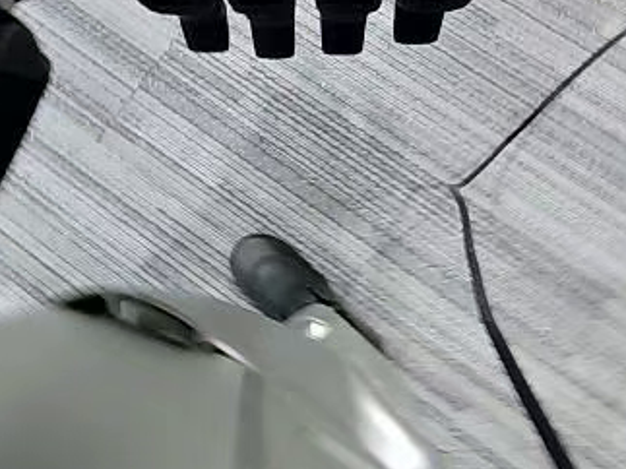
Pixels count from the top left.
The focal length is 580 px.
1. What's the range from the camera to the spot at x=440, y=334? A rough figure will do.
62cm
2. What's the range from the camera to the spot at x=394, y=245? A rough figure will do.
62cm
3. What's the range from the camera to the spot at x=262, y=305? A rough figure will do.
60cm
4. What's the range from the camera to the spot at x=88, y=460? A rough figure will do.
10cm
